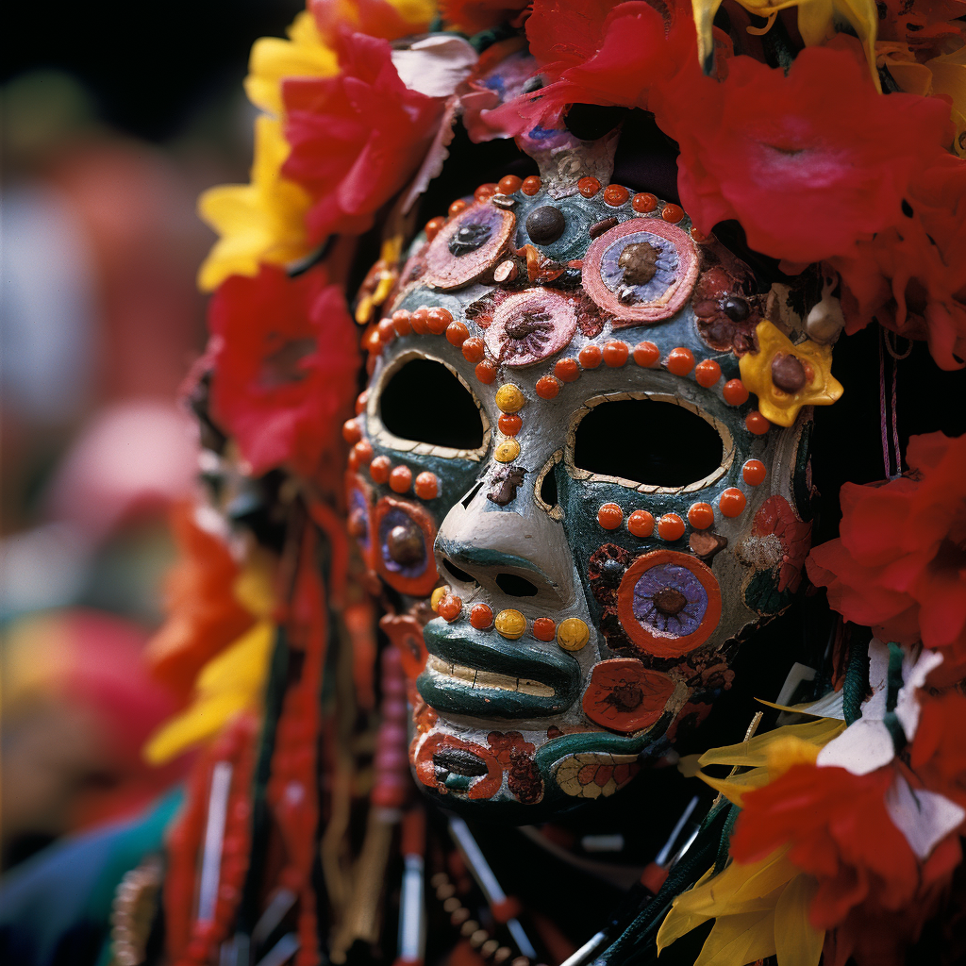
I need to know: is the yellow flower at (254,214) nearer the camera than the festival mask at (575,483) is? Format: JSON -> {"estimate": false}
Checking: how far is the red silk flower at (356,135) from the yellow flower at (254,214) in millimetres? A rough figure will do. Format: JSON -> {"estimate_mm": 87}
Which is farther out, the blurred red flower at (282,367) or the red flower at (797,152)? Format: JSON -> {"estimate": "blurred red flower"}
